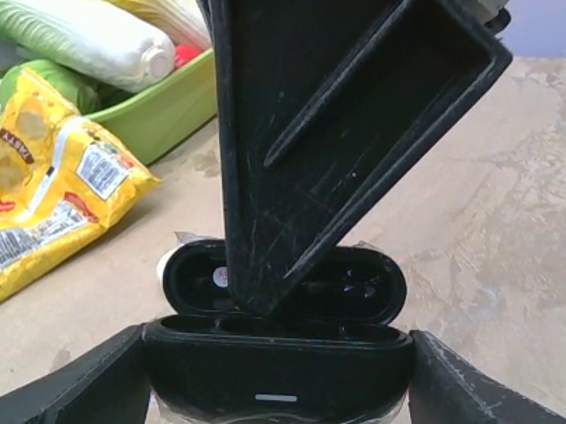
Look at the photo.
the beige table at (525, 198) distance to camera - 417 mm
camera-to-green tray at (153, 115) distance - 556 mm
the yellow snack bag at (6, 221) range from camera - 502 mm
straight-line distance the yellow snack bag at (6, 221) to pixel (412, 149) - 472 mm
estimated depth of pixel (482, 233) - 395 mm
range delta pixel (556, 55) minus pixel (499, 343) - 321 mm
